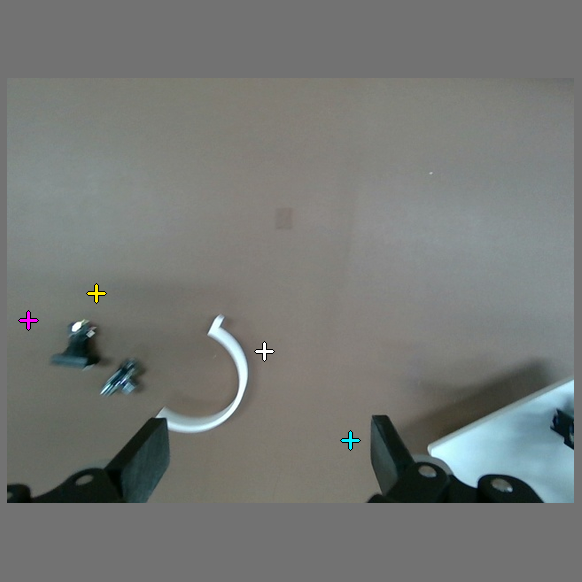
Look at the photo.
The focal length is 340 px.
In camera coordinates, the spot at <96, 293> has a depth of 49.7 centimetres.
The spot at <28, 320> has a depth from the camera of 50.1 centimetres.
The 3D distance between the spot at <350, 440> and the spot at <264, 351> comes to 19.3 centimetres.
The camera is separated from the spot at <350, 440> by 52.6 centimetres.
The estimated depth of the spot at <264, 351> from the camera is 50.8 centimetres.
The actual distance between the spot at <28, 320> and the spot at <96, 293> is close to 10.9 centimetres.
